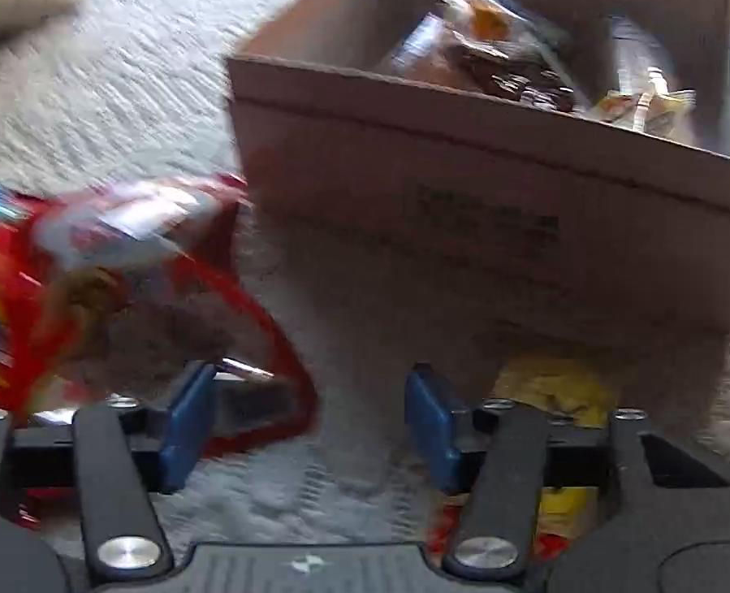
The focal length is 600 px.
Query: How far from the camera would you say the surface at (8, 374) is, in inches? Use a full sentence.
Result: The camera is separated from the surface at (8, 374) by 6.8 in.
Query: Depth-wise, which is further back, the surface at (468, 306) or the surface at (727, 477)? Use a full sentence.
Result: From the camera's viewpoint, the farther of the surface at (468, 306) and the surface at (727, 477) is the surface at (468, 306).
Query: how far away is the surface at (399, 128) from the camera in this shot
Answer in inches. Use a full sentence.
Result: The distance between the lens and the surface at (399, 128) is 7.4 in.
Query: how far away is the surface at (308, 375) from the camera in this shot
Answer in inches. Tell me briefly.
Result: The camera depth at the surface at (308, 375) is 7.4 in.
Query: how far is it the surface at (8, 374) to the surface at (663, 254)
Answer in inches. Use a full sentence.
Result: distance from the surface at (8, 374) to the surface at (663, 254) is roughly 8.5 in
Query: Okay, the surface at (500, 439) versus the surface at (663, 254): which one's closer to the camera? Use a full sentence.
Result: Between the surface at (500, 439) and the surface at (663, 254), the one that comes first in depth is the surface at (500, 439).
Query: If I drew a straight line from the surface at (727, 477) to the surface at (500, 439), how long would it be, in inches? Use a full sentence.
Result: Taking depth into account, the surface at (727, 477) and the surface at (500, 439) are 1.4 in apart.
